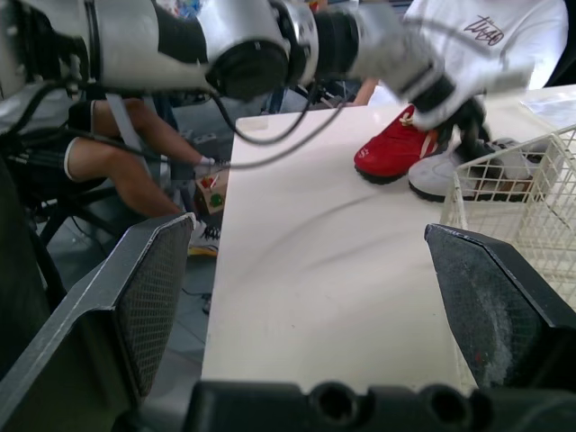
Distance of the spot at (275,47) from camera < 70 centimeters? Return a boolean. true
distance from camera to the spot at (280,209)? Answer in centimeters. 43.6 centimeters
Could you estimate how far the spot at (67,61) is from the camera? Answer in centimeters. 23.5 centimeters
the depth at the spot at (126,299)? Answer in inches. 2.4 inches
